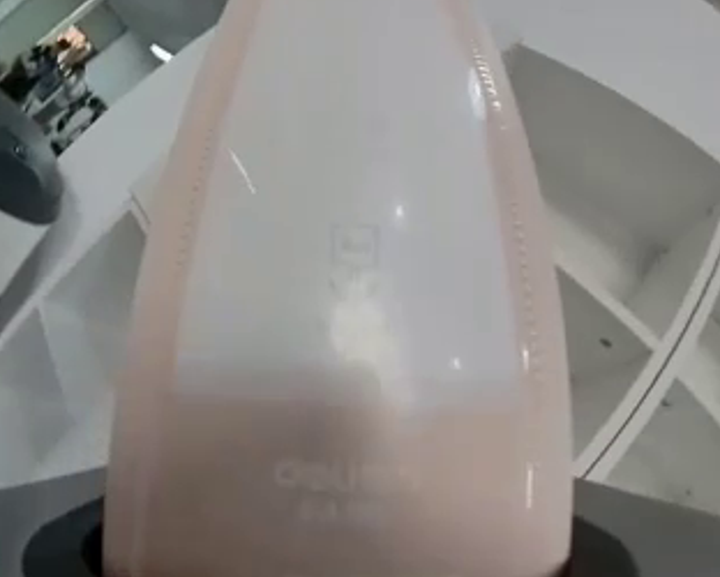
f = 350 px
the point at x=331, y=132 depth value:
0.08 m
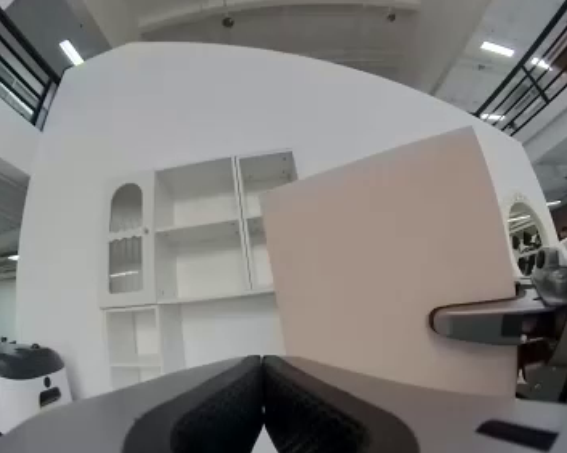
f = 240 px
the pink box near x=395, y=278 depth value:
0.22 m
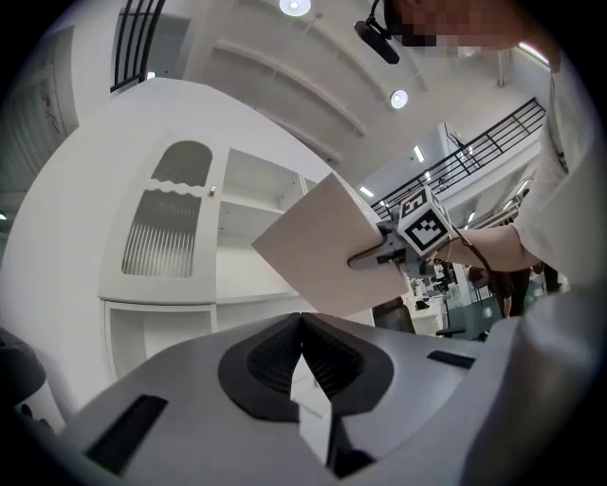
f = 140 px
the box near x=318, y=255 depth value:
0.29 m
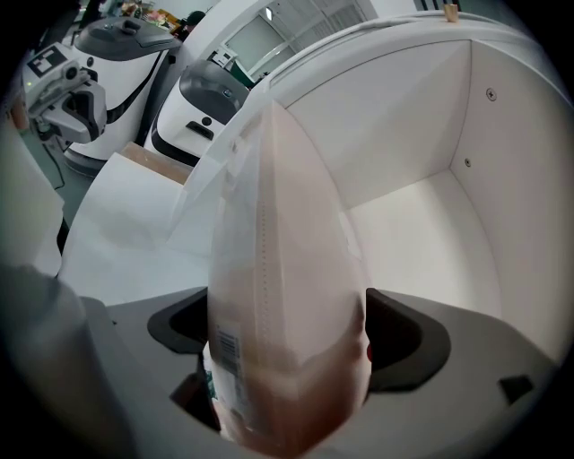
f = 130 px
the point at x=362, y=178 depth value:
0.19 m
